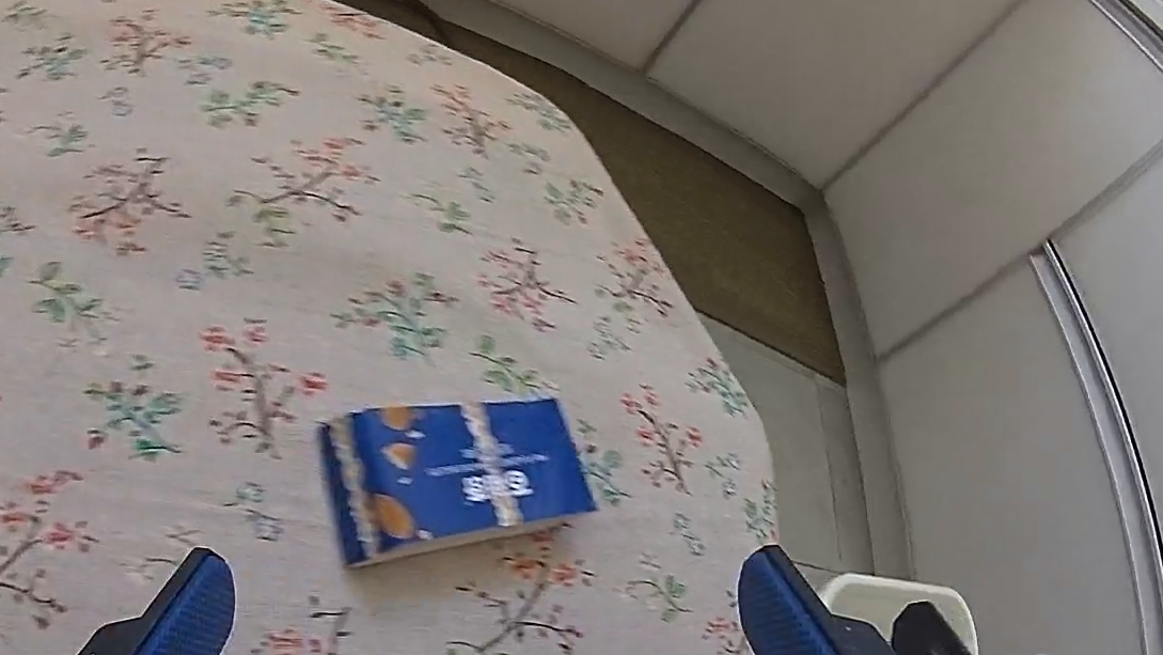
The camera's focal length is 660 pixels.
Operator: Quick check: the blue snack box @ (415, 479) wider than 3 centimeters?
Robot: yes
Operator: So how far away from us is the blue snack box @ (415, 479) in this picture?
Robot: 9.6 inches
